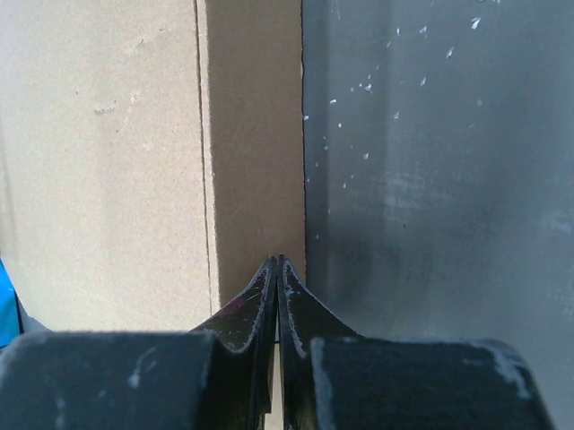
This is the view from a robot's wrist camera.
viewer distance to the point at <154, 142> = 14.1 cm.
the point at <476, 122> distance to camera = 12.8 cm.
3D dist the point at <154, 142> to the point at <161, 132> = 0.7 cm.
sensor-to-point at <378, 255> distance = 15.7 cm.
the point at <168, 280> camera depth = 14.8 cm.
